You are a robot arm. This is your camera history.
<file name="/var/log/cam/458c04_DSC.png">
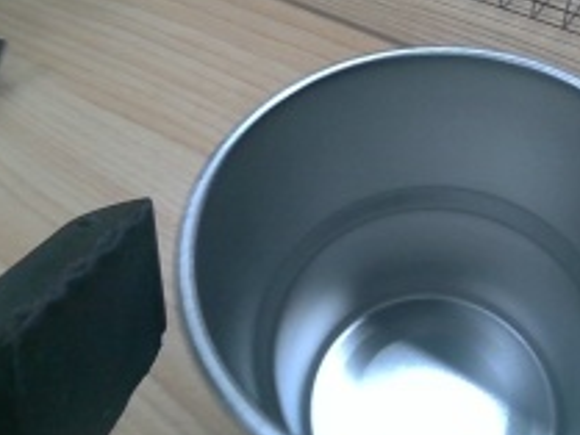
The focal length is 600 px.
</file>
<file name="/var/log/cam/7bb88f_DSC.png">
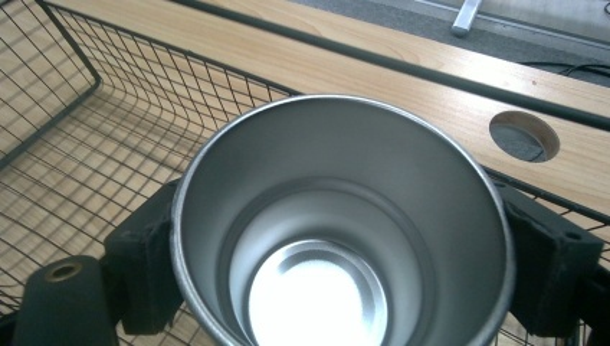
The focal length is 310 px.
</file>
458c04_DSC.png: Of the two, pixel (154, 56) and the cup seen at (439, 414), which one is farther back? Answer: pixel (154, 56)
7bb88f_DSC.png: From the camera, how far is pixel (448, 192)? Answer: 9.1 centimeters
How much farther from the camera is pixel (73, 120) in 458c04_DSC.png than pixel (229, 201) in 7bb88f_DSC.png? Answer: 14.6 centimeters
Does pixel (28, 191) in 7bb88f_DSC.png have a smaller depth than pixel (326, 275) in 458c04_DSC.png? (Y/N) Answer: N
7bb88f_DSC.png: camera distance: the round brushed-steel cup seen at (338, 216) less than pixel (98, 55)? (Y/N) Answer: Y
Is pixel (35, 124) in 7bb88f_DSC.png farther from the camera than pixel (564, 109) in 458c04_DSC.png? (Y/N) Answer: Y
